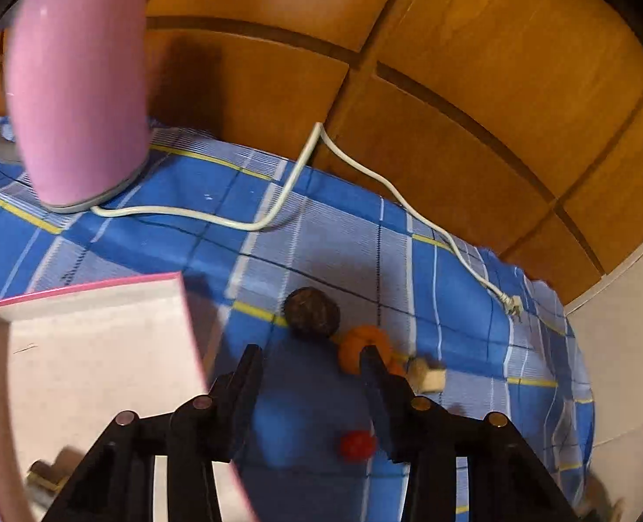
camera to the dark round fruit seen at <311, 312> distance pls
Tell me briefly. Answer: The dark round fruit seen at <311, 312> sits about 7.7 inches away.
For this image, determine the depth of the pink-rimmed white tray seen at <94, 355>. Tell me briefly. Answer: About 4.9 inches.
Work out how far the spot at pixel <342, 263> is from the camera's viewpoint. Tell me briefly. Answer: It's 10.4 inches away.
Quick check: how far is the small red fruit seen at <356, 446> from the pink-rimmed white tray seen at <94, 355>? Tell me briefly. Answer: Just about 7.6 inches.
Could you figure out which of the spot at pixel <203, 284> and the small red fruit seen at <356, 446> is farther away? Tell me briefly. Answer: The spot at pixel <203, 284> is more distant.
